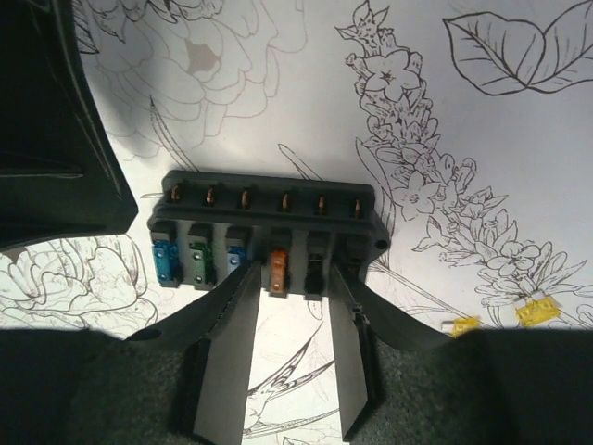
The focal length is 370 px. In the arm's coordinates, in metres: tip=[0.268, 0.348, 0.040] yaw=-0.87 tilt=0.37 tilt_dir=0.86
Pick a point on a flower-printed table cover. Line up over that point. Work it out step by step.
Flower-printed table cover: at (447, 104)
Spot straight below the gripper: (285, 268)
Error right in the picture ≈ 0.062 m
Error up in the picture ≈ 0.060 m
Picture right, in the arm's axes = (cos(yaw), sin(yaw)) = (cos(-0.87), sin(-0.87)) = (0.645, -0.764)
Picture up, in the arm's axes = (-sin(yaw), cos(yaw)) = (0.764, 0.645)
Move = error right × picture right + error up × picture up = 0.062 × (0.645, -0.764) + 0.060 × (0.764, 0.645) = (0.086, -0.009) m
Target = tip + move = (0.268, 0.348) + (0.086, -0.009) = (0.354, 0.339) m
Distance to move = √(0.086² + (-0.009)²) = 0.086 m
Lined up to begin with (within 0.02 m)? 0.086 ≥ 0.02, so no
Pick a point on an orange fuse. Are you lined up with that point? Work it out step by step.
Orange fuse: at (279, 255)
Spot straight below the gripper: (285, 268)
Error right in the picture ≈ -0.003 m
Error up in the picture ≈ 0.006 m
Picture right, in the arm's axes = (cos(yaw), sin(yaw)) = (cos(-0.87), sin(-0.87)) = (0.645, -0.764)
Picture up, in the arm's axes = (-sin(yaw), cos(yaw)) = (0.764, 0.645)
Move = error right × picture right + error up × picture up = -0.003 × (0.645, -0.764) + 0.006 × (0.764, 0.645) = (0.003, 0.006) m
Target = tip + move = (0.268, 0.348) + (0.003, 0.006) = (0.271, 0.354) m
Distance to move = √(0.003² + 0.006²) = 0.007 m
Lined up (within 0.02 m)? 0.007 < 0.02, so yes
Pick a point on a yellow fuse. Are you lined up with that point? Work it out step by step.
Yellow fuse: at (449, 326)
Spot straight below the gripper: (285, 268)
Error right in the picture ≈ 0.087 m
Error up in the picture ≈ -0.060 m
Picture right, in the arm's axes = (cos(yaw), sin(yaw)) = (cos(-0.87), sin(-0.87)) = (0.645, -0.764)
Picture up, in the arm's axes = (-sin(yaw), cos(yaw)) = (0.764, 0.645)
Move = error right × picture right + error up × picture up = 0.087 × (0.645, -0.764) + (-0.060) × (0.764, 0.645) = (0.010, -0.105) m
Target = tip + move = (0.268, 0.348) + (0.010, -0.105) = (0.278, 0.243) m
Distance to move = √(0.010² + (-0.105)²) = 0.105 m
Lined up (within 0.02 m)? 0.105 ≥ 0.02, so no
